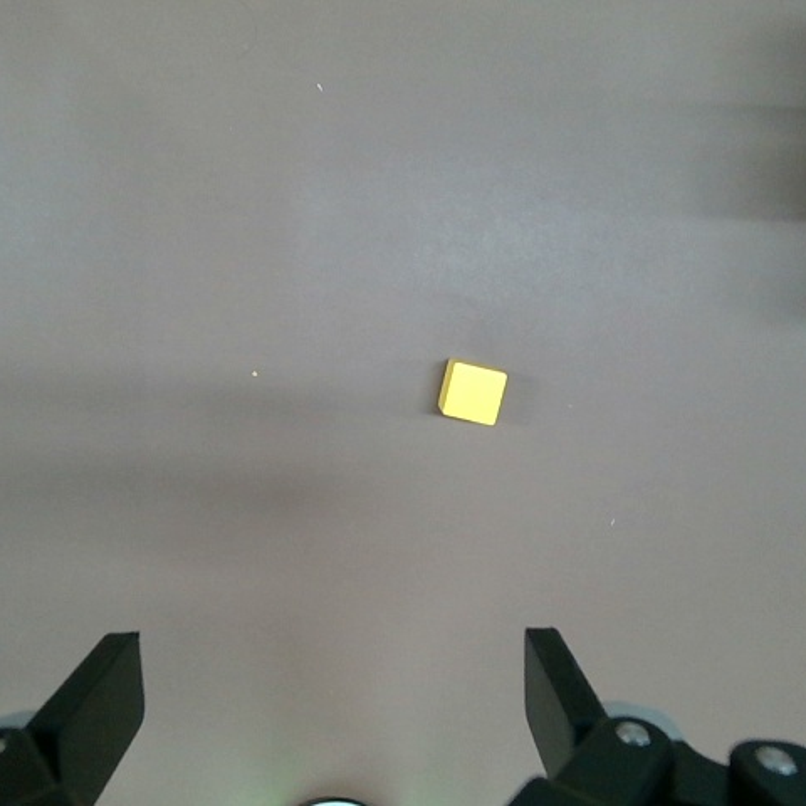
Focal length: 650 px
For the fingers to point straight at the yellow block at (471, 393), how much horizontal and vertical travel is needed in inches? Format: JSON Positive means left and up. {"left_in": -4.0, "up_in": 0.8}
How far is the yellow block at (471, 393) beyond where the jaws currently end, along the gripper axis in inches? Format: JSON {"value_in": 17.2}
